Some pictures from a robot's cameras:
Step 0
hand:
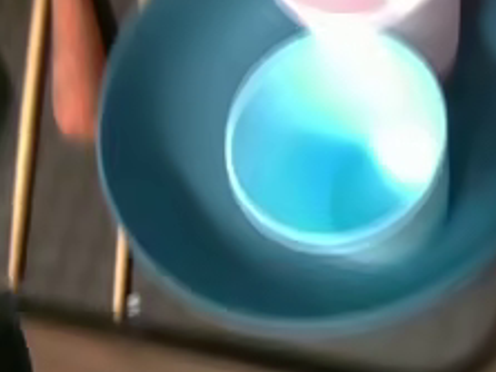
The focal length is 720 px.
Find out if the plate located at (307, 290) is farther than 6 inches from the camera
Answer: Yes
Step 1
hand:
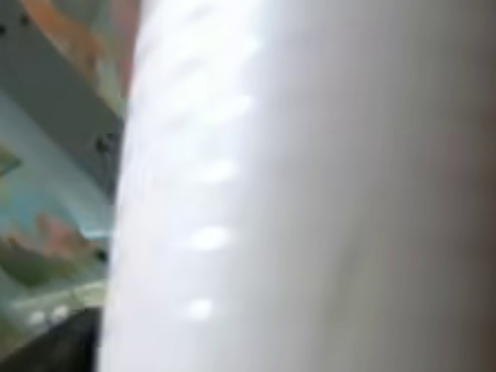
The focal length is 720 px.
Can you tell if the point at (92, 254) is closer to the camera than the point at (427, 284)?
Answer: No
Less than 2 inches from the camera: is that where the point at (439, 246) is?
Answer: No
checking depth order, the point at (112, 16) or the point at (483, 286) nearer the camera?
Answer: point at (483, 286)
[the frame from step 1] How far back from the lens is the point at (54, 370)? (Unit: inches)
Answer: 3.3
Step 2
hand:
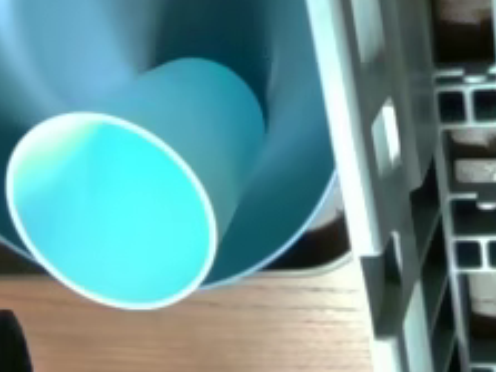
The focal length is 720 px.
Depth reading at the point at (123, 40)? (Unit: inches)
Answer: 12.5
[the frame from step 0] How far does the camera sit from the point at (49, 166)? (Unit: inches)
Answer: 15.3
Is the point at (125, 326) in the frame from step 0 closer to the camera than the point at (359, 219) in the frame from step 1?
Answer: No
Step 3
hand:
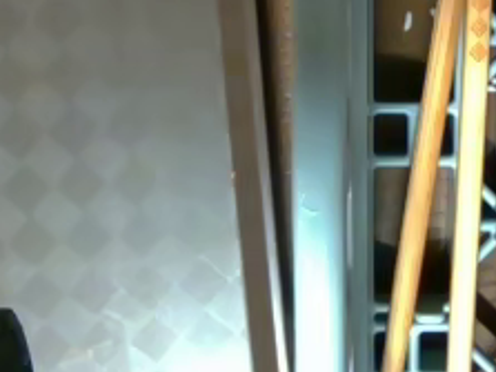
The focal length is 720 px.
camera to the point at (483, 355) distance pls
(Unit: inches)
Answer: 8.9
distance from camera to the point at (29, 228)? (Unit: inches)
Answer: 9.7
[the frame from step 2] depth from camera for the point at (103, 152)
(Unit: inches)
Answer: 11.1
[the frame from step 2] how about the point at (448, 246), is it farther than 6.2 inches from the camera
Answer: Yes
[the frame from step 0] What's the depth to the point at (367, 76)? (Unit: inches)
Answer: 9.9
